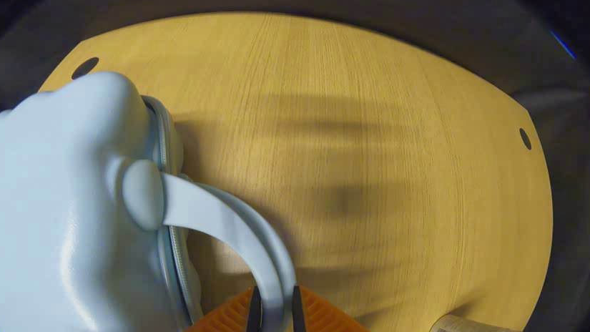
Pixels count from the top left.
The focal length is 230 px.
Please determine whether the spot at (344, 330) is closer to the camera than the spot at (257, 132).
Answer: yes
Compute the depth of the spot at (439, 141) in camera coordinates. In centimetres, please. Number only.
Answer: 23.7
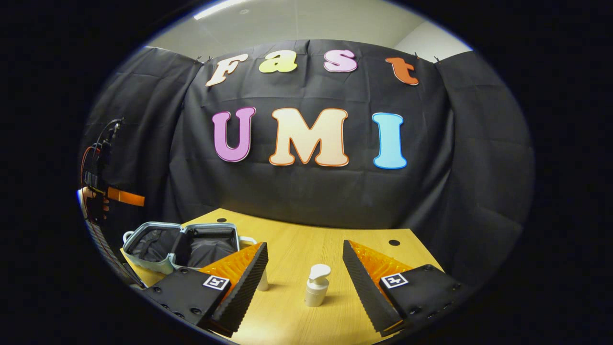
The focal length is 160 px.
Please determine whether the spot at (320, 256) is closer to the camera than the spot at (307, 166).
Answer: yes
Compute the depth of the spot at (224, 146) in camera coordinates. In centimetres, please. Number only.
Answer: 73.4
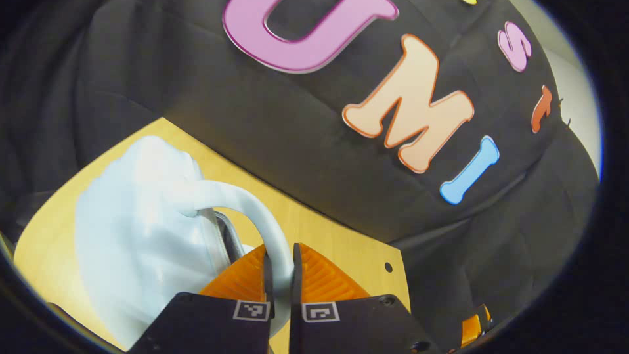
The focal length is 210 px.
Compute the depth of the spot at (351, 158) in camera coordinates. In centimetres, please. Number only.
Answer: 53.4
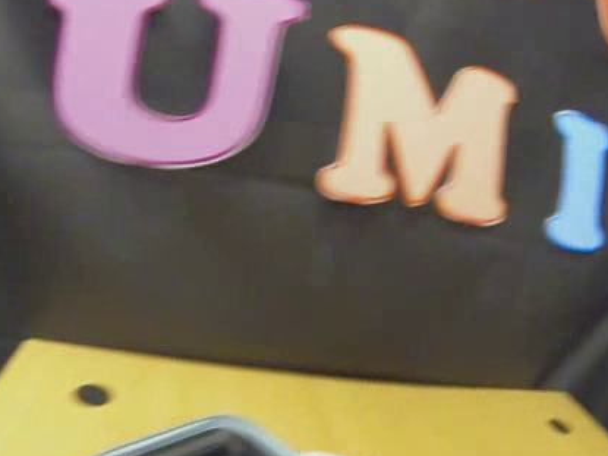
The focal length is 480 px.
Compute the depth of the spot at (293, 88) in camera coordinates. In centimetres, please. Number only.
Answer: 61.0
